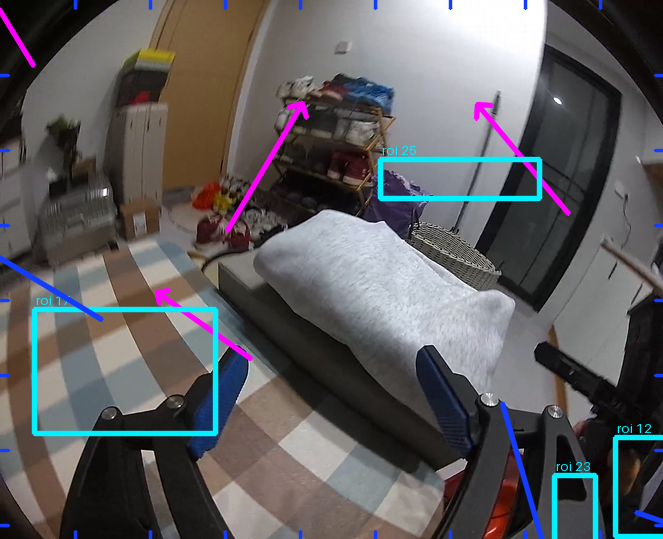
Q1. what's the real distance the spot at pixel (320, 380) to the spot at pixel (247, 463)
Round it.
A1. 11 cm

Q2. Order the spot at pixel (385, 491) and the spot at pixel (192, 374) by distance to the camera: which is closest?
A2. The spot at pixel (385, 491)

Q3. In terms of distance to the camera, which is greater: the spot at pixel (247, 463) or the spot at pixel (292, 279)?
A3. The spot at pixel (292, 279)

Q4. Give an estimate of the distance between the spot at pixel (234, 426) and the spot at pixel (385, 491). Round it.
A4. 13 cm

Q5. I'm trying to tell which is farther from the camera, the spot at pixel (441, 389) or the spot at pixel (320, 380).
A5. The spot at pixel (320, 380)

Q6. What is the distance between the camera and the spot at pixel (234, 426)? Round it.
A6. 18 cm

